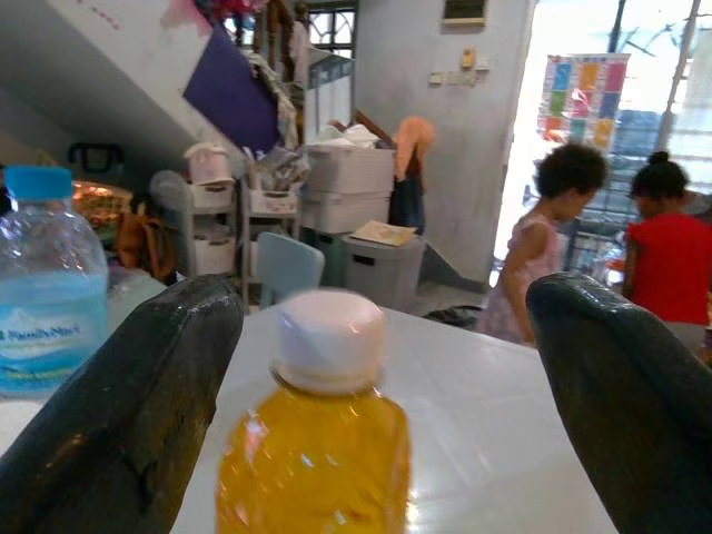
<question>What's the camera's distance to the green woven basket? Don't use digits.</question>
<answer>not in this picture</answer>
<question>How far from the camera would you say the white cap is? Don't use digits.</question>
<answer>four inches</answer>
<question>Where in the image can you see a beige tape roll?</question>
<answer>not in frame</answer>
